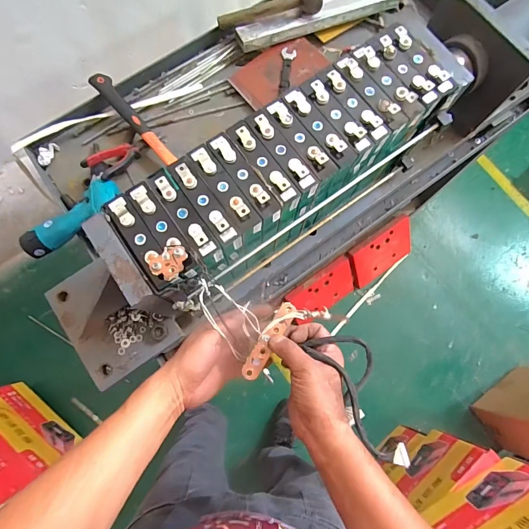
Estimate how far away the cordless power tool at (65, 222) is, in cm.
69.0
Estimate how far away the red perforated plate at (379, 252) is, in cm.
134.6
